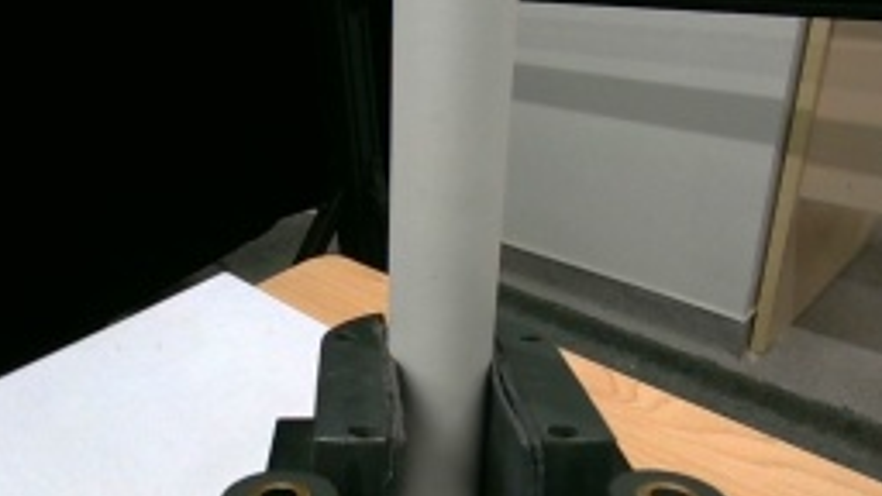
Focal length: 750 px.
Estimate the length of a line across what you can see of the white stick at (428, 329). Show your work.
Physical size: about 1.2 cm
Endpoints: (391, 329), (490, 331)
Size in pixels = sqrt((490 - 391)^2 + (331 - 329)^2) = 99 px
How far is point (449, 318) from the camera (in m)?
0.088
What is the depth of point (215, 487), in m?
0.377
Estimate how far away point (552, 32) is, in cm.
140.4
